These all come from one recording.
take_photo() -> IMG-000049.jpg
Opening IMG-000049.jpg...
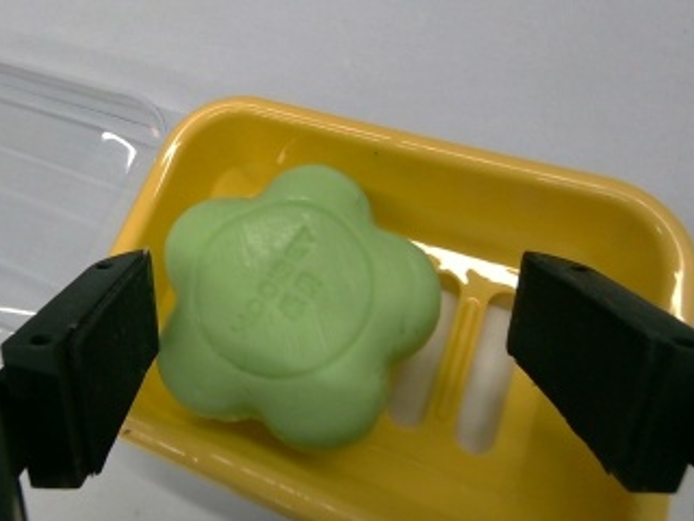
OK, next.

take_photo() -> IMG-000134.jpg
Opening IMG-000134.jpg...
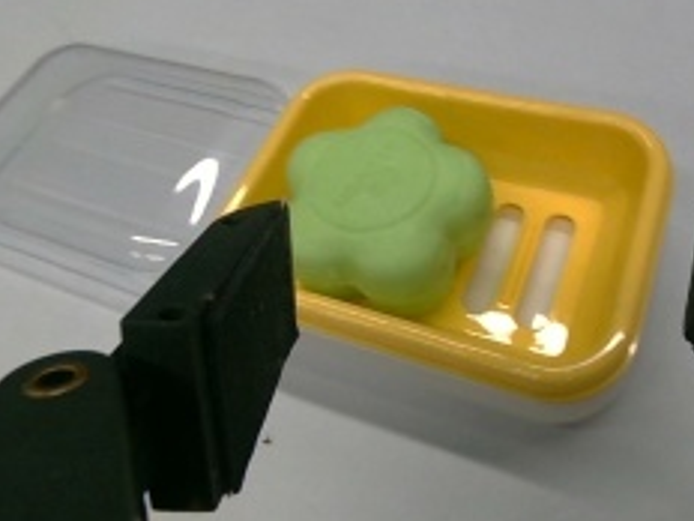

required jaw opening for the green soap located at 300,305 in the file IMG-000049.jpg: 2 inches
